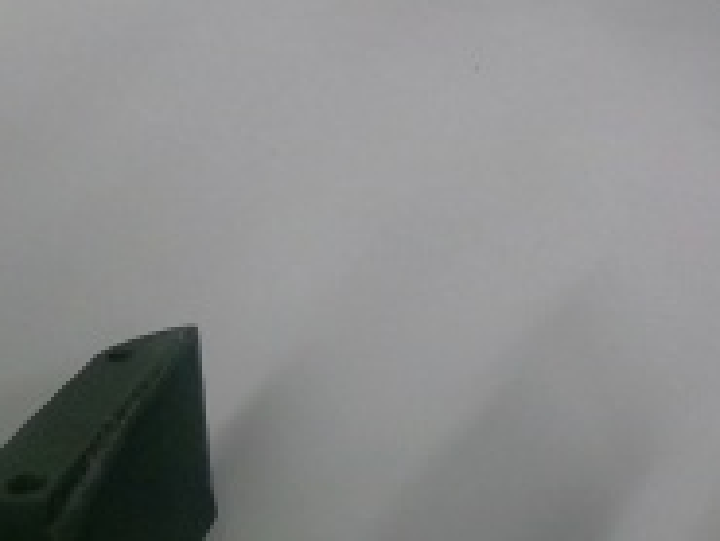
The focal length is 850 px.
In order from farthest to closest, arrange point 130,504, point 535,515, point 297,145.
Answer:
point 297,145 > point 535,515 > point 130,504

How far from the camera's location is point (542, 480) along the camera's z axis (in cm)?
12.1

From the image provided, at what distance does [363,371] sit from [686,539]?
54 millimetres

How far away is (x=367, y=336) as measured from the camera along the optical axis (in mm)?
129

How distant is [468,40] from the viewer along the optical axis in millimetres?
157

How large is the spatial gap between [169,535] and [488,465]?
0.174 feet

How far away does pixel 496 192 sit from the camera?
14.3cm

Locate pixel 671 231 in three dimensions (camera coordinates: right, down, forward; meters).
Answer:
(0.054, -0.007, 0.143)

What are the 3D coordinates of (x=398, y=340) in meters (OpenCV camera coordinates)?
(0.006, 0.011, 0.129)

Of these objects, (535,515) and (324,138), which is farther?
(324,138)

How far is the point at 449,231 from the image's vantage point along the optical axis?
13.8 centimetres

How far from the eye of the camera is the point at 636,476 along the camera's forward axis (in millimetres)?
123

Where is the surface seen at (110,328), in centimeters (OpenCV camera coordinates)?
(-3.6, 0.9, 12.5)

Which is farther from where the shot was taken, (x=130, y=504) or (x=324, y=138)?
(x=324, y=138)

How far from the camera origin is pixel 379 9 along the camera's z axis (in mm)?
157

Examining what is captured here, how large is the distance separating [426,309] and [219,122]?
4.6cm

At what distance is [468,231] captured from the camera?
0.139m

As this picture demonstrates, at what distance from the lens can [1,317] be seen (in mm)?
124

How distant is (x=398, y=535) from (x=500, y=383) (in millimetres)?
28

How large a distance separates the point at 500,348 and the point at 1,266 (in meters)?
0.075

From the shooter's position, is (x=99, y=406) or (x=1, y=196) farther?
(x=1, y=196)

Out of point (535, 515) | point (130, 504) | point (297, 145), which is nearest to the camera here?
point (130, 504)

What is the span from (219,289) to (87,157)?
0.101ft
